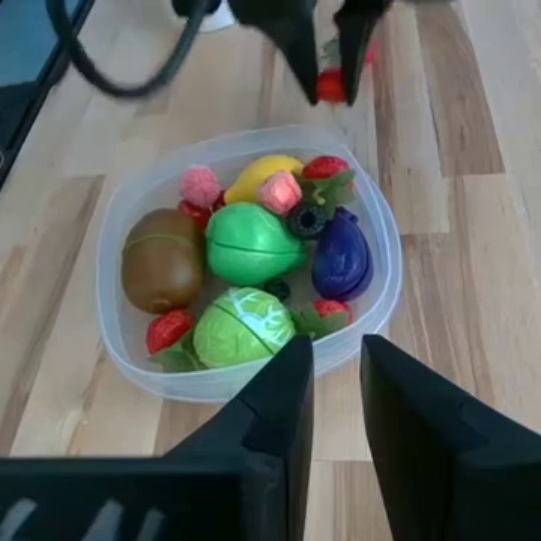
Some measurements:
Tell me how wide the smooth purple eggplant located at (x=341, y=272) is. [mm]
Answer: 32 mm
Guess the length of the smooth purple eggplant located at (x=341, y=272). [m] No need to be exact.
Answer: 0.06 m
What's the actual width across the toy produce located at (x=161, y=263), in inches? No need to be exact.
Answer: 2 in
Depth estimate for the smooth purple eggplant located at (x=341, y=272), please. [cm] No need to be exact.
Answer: 28 cm
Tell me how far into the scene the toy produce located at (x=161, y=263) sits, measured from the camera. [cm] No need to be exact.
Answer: 29 cm
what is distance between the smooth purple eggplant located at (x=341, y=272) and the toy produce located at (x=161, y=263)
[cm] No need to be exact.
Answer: 11 cm
